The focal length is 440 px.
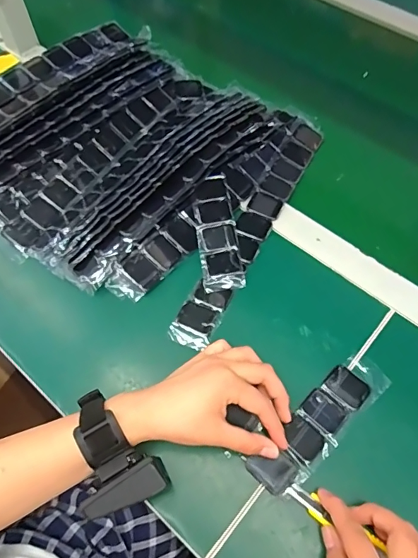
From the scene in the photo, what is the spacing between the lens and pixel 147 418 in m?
0.362

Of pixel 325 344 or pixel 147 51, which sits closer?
pixel 325 344

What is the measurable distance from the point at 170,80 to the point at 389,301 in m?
0.417

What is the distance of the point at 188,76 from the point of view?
0.626m

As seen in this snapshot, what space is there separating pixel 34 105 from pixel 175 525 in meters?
0.508

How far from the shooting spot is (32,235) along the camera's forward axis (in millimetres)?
509

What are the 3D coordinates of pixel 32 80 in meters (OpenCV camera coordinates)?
(-0.238, -0.268, 0.587)

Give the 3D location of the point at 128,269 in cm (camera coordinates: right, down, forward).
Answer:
(-8.8, -1.0, 47.6)

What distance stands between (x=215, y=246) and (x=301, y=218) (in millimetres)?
113

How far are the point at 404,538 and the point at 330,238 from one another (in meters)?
0.302

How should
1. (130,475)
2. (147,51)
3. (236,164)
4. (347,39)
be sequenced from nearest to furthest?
1. (130,475)
2. (236,164)
3. (147,51)
4. (347,39)

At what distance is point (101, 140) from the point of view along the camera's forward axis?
1.852 feet

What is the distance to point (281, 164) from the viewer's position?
561mm

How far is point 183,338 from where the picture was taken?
454 mm

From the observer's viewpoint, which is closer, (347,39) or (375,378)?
(375,378)

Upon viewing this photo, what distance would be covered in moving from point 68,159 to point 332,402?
420 mm

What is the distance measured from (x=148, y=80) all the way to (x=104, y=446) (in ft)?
1.549

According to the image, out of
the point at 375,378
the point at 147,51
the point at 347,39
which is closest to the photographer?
the point at 375,378

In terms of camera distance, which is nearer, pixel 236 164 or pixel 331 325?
pixel 331 325

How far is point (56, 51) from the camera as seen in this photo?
2.049 ft

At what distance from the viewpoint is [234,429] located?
14.68 inches

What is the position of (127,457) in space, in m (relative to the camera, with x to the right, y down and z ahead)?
(-0.068, 0.149, 0.365)

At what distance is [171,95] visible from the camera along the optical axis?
0.615 metres
